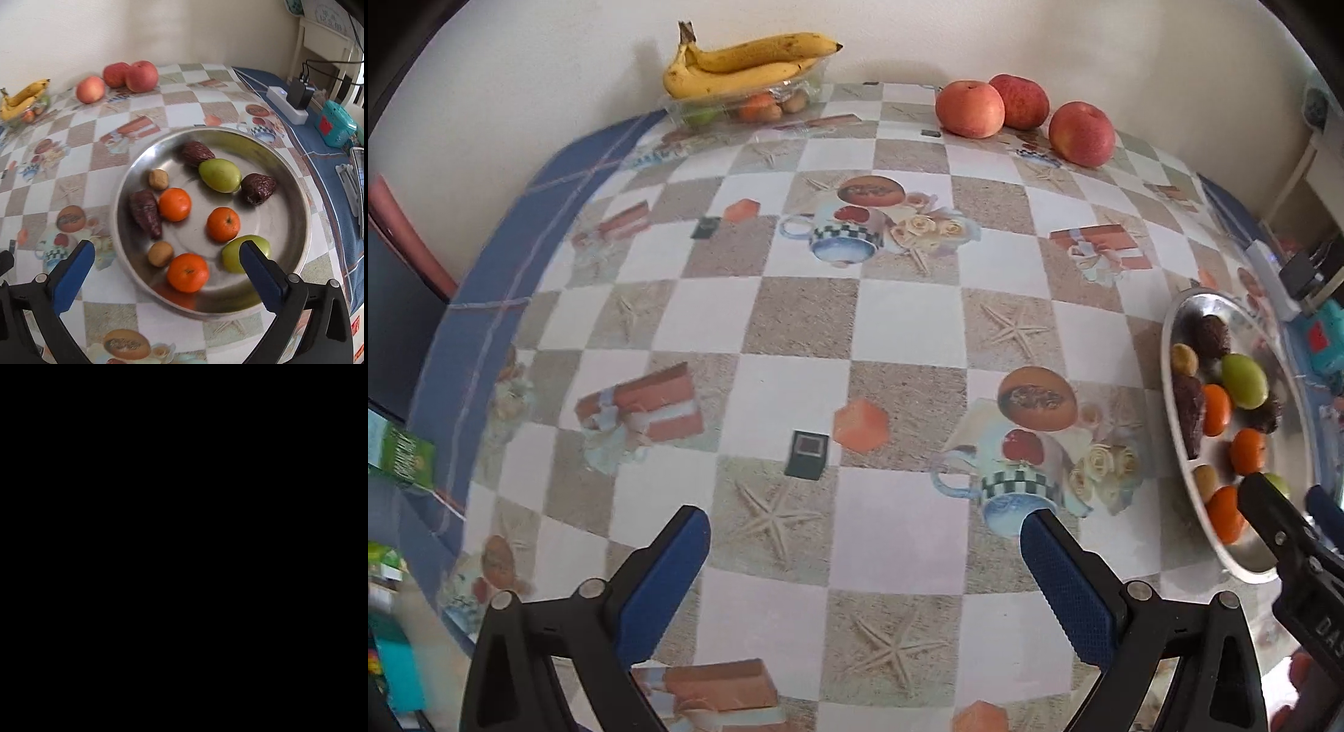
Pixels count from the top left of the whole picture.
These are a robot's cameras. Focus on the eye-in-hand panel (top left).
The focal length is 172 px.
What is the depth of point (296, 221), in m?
0.165
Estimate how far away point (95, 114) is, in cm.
31.1
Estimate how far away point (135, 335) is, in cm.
13.5
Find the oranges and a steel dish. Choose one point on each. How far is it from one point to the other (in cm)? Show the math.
Oranges: pixel (174, 204), depth ≈ 18.0 cm
Steel dish: pixel (304, 224), depth ≈ 15.2 cm
Difference in the image plane ≈ 15.6 cm
Depth difference = 18.0 − 15.2 = 2.8 cm
Distance = √(difference in the image plane² + depth difference²) = √(15.6² + 2.8²) = 15.8 cm
